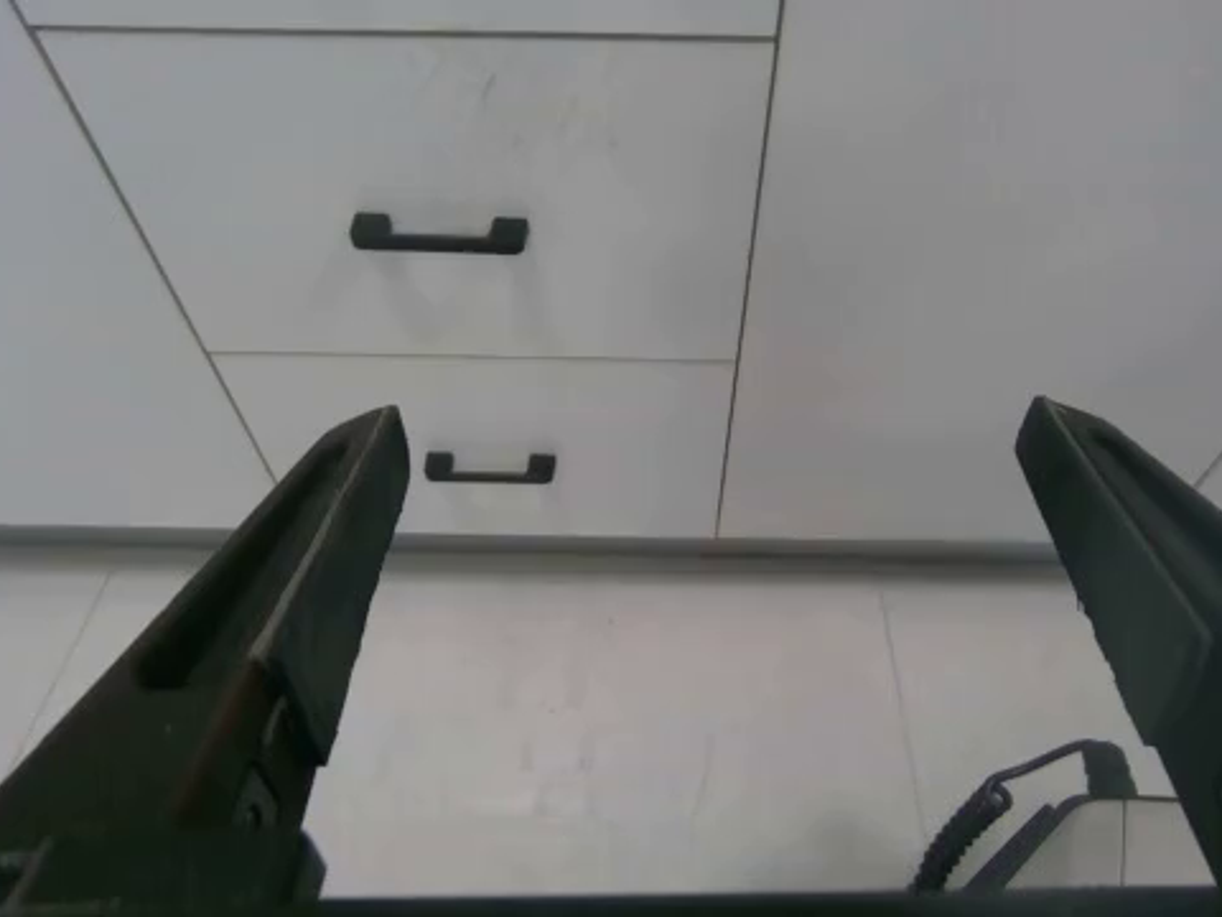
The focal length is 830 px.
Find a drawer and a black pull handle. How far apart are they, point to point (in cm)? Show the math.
Drawer: at (271, 136), depth ≈ 45.7 cm
Black pull handle: at (372, 238), depth ≈ 48.6 cm
Difference across the image ≈ 6.8 cm
Depth difference = 48.6 - 45.7 = 2.9 cm
Straight-line distance = √(difference across the image² + depth difference²) = √(6.8² + 2.9²) = 7.4 cm
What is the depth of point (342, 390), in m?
0.612
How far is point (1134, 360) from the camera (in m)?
0.585
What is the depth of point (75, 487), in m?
0.704
